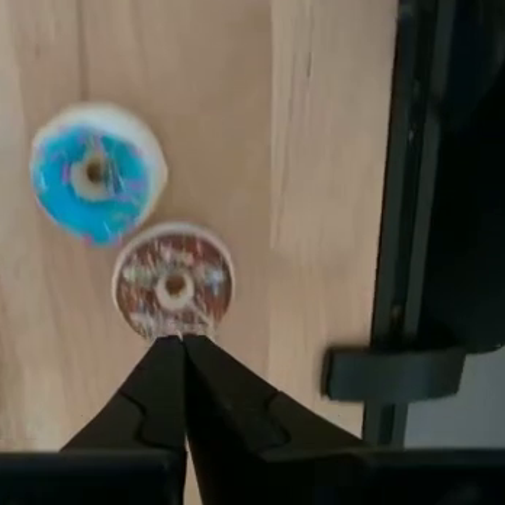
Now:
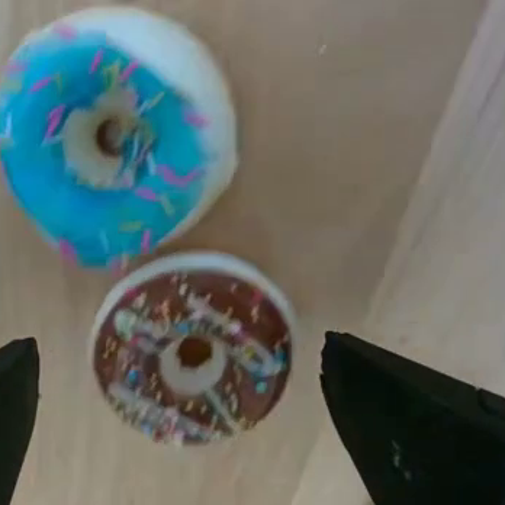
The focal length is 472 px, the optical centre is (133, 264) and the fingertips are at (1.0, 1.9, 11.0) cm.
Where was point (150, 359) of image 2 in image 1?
[149, 292]
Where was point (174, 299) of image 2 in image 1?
[153, 252]
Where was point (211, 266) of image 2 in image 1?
[167, 230]
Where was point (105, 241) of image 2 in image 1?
[107, 229]
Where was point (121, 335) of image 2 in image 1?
[129, 281]
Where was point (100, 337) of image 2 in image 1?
[118, 286]
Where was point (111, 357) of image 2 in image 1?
[126, 297]
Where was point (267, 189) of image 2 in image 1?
[189, 178]
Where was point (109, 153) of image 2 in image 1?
[96, 180]
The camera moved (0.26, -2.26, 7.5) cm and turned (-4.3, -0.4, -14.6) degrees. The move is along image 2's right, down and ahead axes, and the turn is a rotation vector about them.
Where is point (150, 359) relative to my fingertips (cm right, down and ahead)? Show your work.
Same point in image 1: (149, 292)
Lens distortion: small
Corrected for the turn = (149, 292) rotated by (4.3, 0.4, 14.6) degrees = (149, 260)
Disparity in y = 260 - 359 = -99 px
Pixels from centre = 260 - 264 = -4 px
Depth = (focal length · move down - pixels from centre · move ahead) / disparity = (472 · (-2.26) - (-4) · 7.5) / (-99) = (-1066.72 - (-30)) / (-99) = -1036.72 / (-99) = 10.5 cm
Right of the camera = (x - centre x) · depth / focal length = (150 - 133) · 10.5 / 472 = 0.4 cm
Down from the camera = (y - centre y) · depth / focal length = (359 - 264) · 10.5 / 472 = 2.1 cm
Offset = (right, down, depth) - fingertips = (0.4, 2.1, 10.5) - (1.0, 1.9, 11.0) = (-0.6, 0.2, -0.5) cm
Is that point where the fingertips would close? yes
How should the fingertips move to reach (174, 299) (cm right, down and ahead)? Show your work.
Same point in image 1: (153, 252)
Lens distortion: small
Corrected for the turn = (153, 252) rotated by (4.3, 0.4, 14.6) degrees = (163, 223)
Disparity in y = 223 - 299 = -76 px
Pixels from centre = 223 - 264 = -41 px
Depth = (focal length · move down - pixels from centre · move ahead) / disparity = (472 · (-2.26) - (-41) · 7.5) / (-76) = (-1066.72 - (-307.5)) / (-76) = -759.22 / (-76) = 10.0 cm
Right of the camera = (x - centre x) · depth / focal length = (174 - 133) · 10.0 / 472 = 0.9 cm
Down from the camera = (y - centre y) · depth / focal length = (299 - 264) · 10.0 / 472 = 0.7 cm
Offset = (right, down, depth) - fingertips = (0.9, 0.7, 10.0) - (1.0, 1.9, 11.0) = (-0.1, -1.2, -1.0) cm
Is that point where the fingertips would close? maybe
